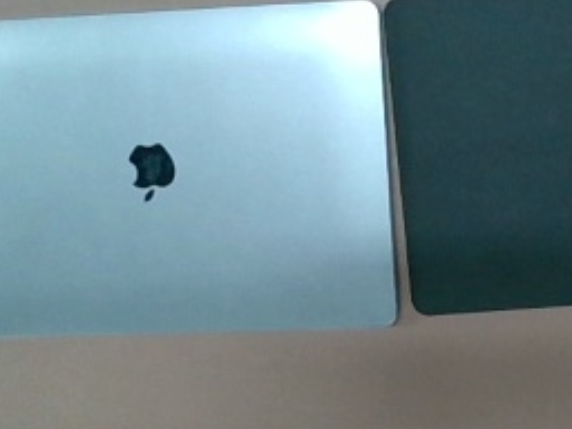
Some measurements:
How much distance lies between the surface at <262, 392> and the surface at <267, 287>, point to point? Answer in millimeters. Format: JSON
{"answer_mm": 79}

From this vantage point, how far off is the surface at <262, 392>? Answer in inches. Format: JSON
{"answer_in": 24.0}

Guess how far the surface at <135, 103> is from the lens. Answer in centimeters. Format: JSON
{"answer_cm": 58.1}

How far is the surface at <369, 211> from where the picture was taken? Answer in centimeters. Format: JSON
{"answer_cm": 55.5}

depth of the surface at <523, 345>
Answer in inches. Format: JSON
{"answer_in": 22.0}

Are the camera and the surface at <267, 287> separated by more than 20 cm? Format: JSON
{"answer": true}

